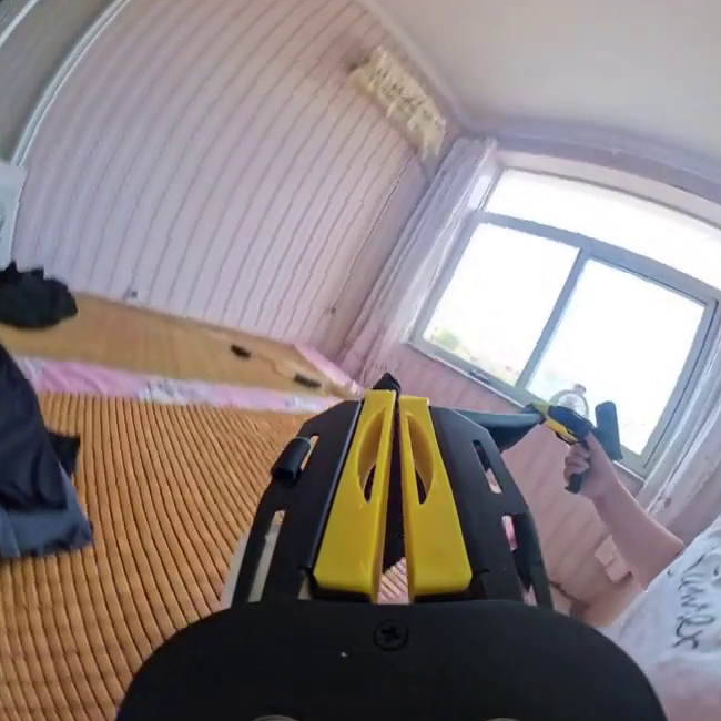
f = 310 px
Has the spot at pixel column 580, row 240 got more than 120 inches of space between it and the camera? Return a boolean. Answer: False
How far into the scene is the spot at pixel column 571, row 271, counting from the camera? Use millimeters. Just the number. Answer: 1890
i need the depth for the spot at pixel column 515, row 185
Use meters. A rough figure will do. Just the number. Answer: 2.33
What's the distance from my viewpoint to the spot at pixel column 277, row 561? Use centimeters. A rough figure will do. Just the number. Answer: 6
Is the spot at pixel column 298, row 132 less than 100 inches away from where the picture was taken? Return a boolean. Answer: True
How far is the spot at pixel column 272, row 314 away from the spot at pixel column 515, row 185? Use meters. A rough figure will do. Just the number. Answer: 2.33
